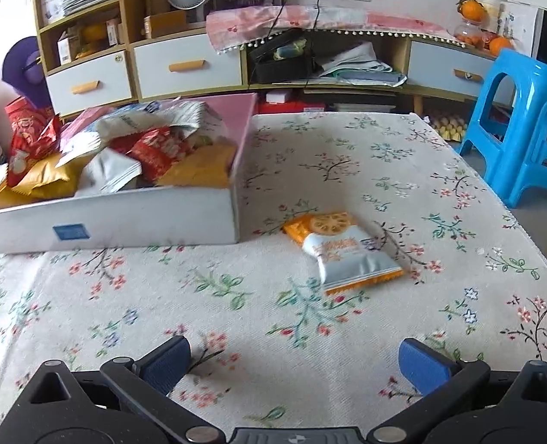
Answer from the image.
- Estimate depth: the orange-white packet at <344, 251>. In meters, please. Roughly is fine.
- 0.18 m.
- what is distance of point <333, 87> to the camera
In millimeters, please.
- 990 mm.
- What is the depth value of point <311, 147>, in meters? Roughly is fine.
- 0.32 m.
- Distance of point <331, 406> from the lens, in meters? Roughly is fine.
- 0.12 m.
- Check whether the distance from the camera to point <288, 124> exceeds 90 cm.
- No.
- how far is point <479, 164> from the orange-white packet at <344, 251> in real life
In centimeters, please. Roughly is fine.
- 106 cm.
